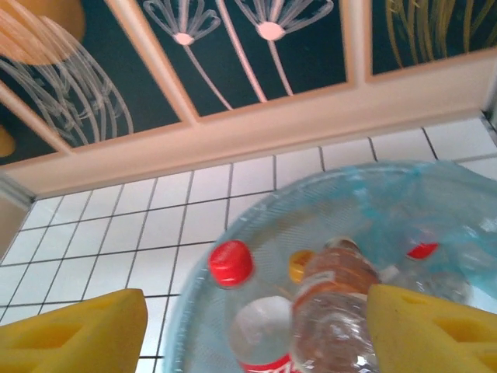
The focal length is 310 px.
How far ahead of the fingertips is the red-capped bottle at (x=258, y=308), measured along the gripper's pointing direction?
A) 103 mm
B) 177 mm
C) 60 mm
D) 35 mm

A)

